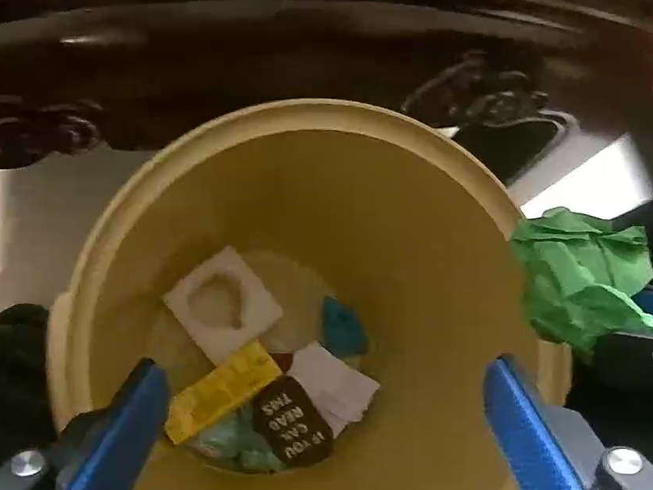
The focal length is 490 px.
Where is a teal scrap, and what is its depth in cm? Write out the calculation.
Pixel: (345, 331)
Edges: (344, 304), (344, 359)
Apparent size = 359 - 304 = 55 px
True size: about 5.6 cm
Depth = focal length * true size / apparent size = 490 * 5.6 / 55 = 49.9 cm
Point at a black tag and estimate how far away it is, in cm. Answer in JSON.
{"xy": [295, 421], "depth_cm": 43.2}
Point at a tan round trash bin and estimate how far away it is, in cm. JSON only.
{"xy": [428, 224], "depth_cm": 34.2}
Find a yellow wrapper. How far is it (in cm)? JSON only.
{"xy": [220, 390], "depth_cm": 40.6}
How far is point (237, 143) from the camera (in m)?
0.24
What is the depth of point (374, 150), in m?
0.29
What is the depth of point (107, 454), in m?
0.08
